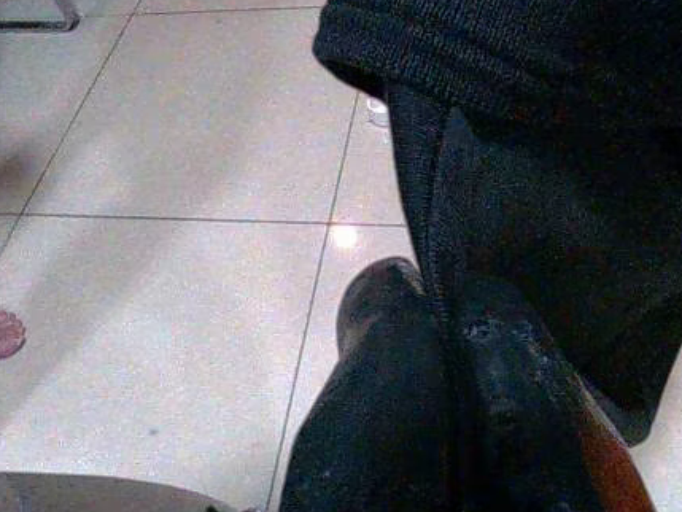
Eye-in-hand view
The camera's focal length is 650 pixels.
**Question:** What's the distance between pixel (264, 245) and pixel (375, 69)?
1. 87.5 centimeters
2. 176.9 centimeters
**Answer:** 1

**Question:** Tell me which of pixel (449, 364) and pixel (54, 167) sits nearer to the lens.
1. pixel (449, 364)
2. pixel (54, 167)
**Answer:** 1

**Question:** camera to pixel (264, 245) distance pls
1. 145.3 centimeters
2. 338.5 centimeters
3. 95.2 centimeters
4. 221.8 centimeters
**Answer:** 3

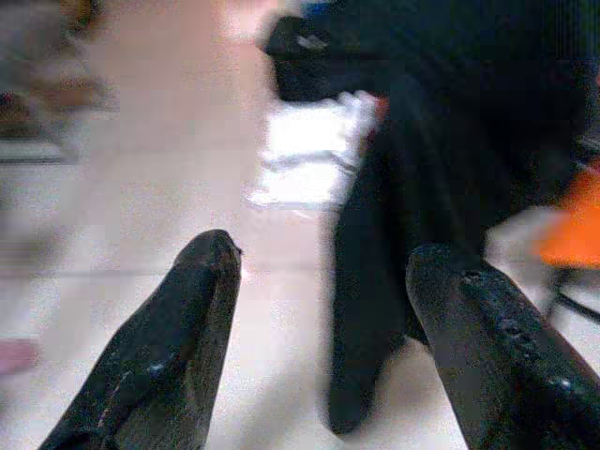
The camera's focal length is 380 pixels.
**Question:** What's the distance between pixel (227, 311) and pixel (442, 257)?
1. 10.9 centimeters
2. 5.0 centimeters
**Answer:** 2

**Question:** Tell me which of pixel (305, 168) and pixel (227, 311) sits nearer to the lens.
1. pixel (227, 311)
2. pixel (305, 168)
**Answer:** 1

**Question:** camera to pixel (15, 330) distance pls
1. 48.7 centimeters
2. 27.0 centimeters
3. 87.7 centimeters
4. 158.2 centimeters
**Answer:** 3

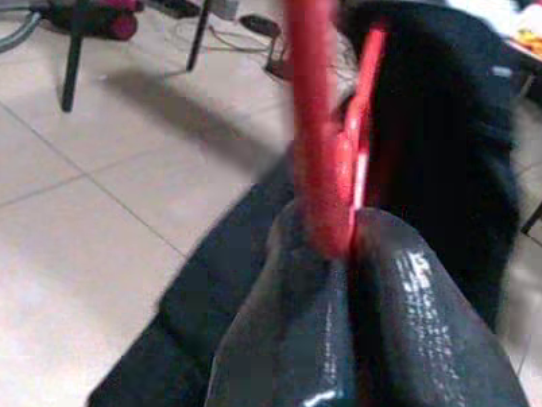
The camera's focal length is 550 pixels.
**Question:** What's the distance between pixel (452, 333) and pixel (286, 260)?
1. 4.7 centimeters
2. 0.5 centimeters
3. 2.3 centimeters
4. 1.1 centimeters
**Answer:** 3

**Question:** camera to pixel (344, 262) distance pls
1. 3.5 centimeters
2. 7.5 centimeters
**Answer:** 2

